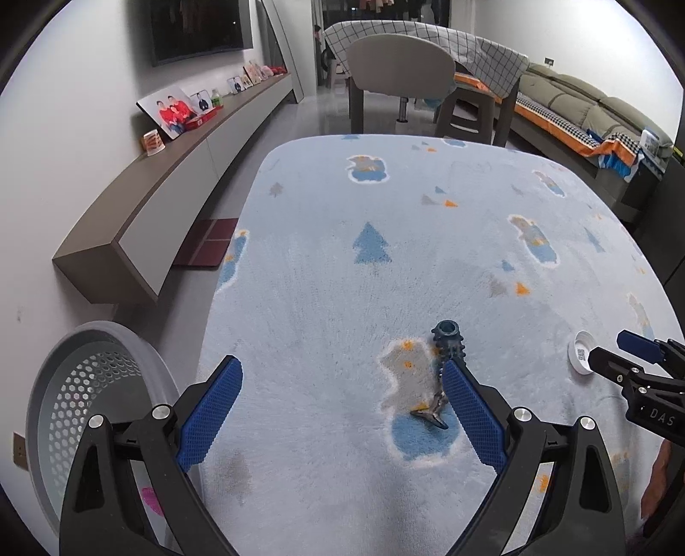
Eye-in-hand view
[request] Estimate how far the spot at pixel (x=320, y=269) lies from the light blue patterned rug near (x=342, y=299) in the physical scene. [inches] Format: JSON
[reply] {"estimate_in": 1.5}
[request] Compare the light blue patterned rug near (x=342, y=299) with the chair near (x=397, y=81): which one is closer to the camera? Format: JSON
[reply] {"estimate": "light blue patterned rug"}
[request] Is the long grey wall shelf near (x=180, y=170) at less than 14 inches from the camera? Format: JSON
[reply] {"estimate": false}
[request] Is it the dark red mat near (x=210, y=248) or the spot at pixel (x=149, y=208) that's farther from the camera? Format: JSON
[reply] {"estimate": "dark red mat near (x=210, y=248)"}
